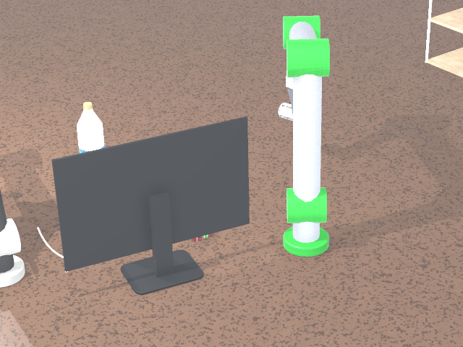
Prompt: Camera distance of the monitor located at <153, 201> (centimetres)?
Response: roughly 301 centimeters

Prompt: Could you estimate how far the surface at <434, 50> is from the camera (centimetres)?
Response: roughly 467 centimeters

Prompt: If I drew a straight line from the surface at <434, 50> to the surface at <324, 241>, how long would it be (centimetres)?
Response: roughly 173 centimeters

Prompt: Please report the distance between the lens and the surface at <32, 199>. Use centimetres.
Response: roughly 359 centimeters

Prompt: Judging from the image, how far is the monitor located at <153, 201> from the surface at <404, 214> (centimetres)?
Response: roughly 90 centimeters

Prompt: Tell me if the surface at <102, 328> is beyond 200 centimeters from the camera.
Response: yep

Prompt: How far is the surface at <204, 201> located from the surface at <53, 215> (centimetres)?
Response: roughly 64 centimeters

